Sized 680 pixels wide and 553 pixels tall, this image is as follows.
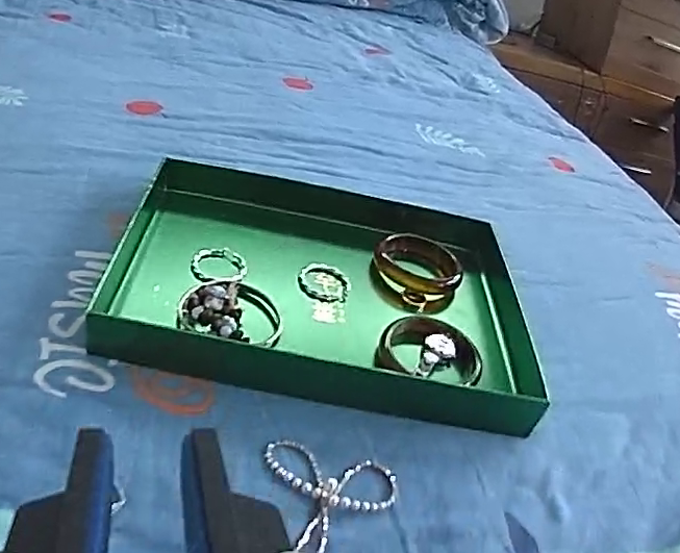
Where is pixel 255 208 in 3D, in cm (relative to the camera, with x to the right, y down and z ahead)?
(-7.3, -5.9, 55.7)

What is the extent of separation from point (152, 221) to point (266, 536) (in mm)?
447

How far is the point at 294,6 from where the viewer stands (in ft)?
4.16

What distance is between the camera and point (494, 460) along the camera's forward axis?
39.0 centimetres

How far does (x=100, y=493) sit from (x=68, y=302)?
34.5 cm

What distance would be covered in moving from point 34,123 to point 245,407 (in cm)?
42.7

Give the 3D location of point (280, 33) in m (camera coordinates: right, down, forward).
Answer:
(-0.086, -0.419, 1.057)

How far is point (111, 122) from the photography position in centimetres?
64.4

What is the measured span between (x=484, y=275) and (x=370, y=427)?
0.726ft

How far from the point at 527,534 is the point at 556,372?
16.1cm

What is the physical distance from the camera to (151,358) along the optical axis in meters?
0.38

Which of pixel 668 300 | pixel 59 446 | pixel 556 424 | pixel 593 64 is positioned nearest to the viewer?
pixel 59 446

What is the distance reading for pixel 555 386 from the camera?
46.7 centimetres

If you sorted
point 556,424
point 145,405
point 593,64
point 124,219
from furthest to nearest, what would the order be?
point 593,64
point 124,219
point 556,424
point 145,405

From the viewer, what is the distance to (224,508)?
3.64 inches

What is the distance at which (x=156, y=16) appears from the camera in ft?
3.41

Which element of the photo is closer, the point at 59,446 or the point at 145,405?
the point at 59,446

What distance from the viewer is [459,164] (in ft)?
2.54

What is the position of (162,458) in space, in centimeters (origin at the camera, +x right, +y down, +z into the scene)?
(-9.4, 10.1, 33.2)

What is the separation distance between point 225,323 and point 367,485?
0.14 metres

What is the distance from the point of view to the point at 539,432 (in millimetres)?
422

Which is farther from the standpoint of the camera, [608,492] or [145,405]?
[608,492]

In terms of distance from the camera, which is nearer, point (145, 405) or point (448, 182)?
point (145, 405)
